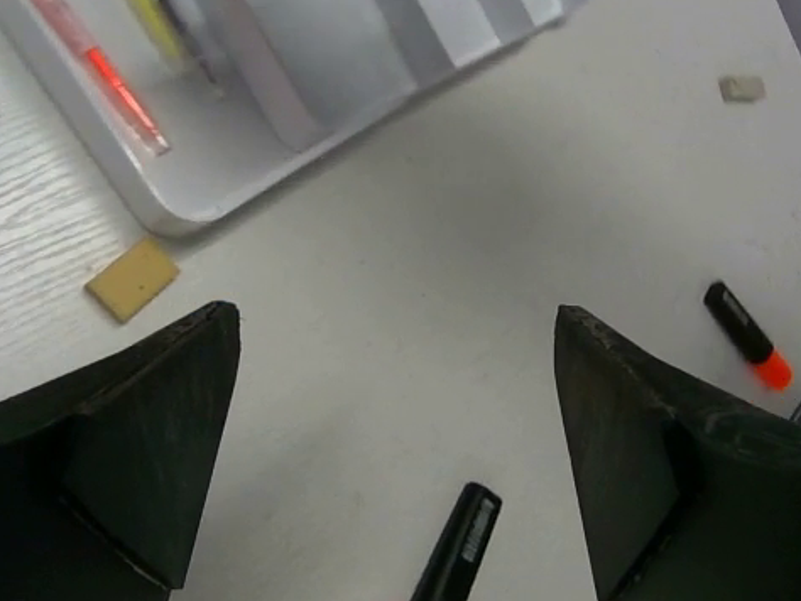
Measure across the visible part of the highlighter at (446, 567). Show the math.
Physical size ~ 2.5 cm
Edge pixels: (430, 560), (474, 579)
Size in pixels = sqrt((474 - 430)**2 + (579 - 560)**2) = 48 px
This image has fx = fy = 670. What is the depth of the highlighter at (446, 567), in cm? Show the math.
Distance from the camera = focal length * physical size / size in pixels = 670 * 2.5 / 48 = 34.9 cm
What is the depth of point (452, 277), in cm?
38.8
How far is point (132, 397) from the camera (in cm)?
9.5
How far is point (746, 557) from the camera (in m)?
0.06
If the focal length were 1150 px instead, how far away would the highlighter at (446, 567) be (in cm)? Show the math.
Distance from the camera = focal length * physical size / size in pixels = 1150 * 2.5 / 48 = 59.9 cm
